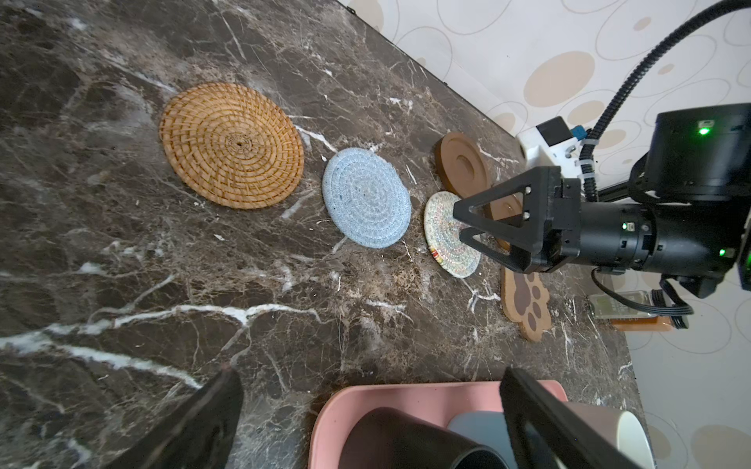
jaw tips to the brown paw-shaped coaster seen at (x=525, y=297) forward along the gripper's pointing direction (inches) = 10
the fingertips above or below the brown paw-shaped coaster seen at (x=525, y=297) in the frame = below
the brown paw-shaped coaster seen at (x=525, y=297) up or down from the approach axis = down
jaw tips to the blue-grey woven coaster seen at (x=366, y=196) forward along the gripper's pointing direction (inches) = 8
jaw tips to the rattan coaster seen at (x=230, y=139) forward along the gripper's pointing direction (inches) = 6
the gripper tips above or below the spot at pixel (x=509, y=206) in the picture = below
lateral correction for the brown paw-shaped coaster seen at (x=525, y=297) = right
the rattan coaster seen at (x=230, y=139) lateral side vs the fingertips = left
